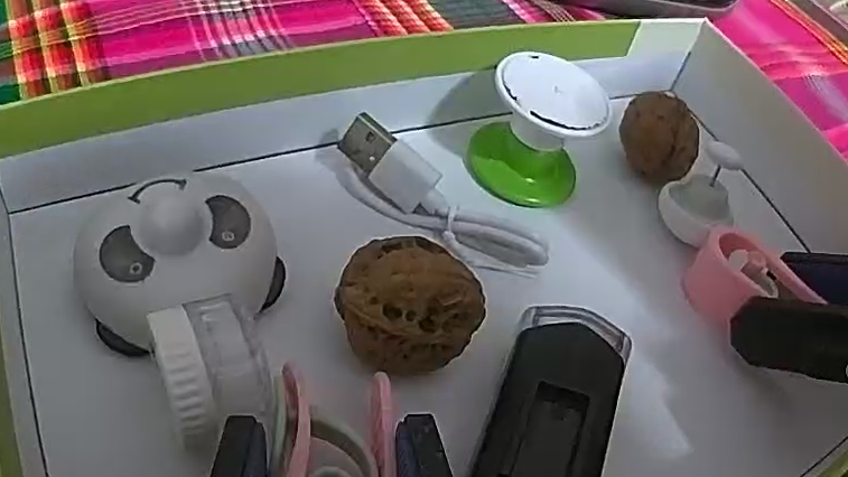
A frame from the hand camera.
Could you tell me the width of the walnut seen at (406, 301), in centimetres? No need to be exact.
I'd estimate 3 centimetres.

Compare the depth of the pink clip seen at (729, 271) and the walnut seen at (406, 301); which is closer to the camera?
The walnut is the nearer one.

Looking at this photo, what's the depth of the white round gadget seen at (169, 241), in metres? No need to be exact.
Maybe 0.14 metres.

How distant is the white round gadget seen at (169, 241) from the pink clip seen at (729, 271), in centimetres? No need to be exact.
Looks like 14 centimetres.

